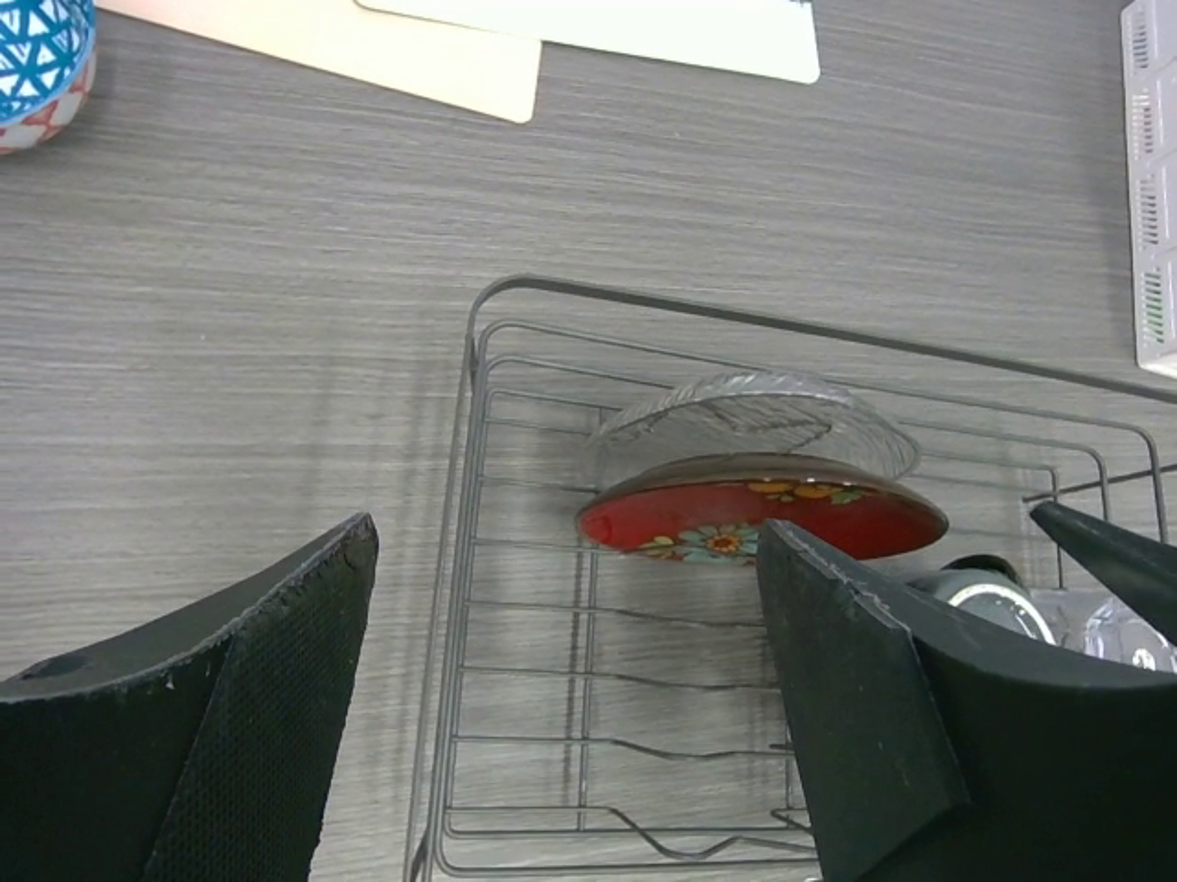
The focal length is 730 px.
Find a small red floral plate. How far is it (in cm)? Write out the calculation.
Location: (701, 509)
Edges: (585, 508), (937, 508)
Span in the image = 937 - 585 = 352 px
Actual span ≈ 13.6 cm
Distance from the camera = focal length · actual span / span in the image = 730 · 13.6 / 352 = 28.2 cm
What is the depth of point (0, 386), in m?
0.32
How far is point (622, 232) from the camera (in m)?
0.42
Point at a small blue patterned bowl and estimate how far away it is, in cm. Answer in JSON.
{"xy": [46, 35], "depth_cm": 30.8}
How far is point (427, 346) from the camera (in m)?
0.38
